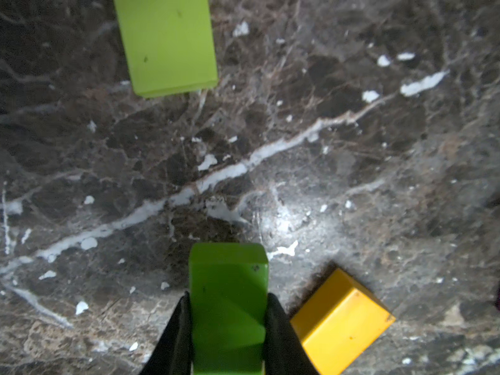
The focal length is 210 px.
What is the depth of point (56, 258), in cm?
10.4
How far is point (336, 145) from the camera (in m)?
0.095
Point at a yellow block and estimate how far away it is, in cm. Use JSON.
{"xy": [342, 318], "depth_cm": 10.0}
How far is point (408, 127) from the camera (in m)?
0.094
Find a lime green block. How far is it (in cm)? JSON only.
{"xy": [166, 28], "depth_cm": 7.0}
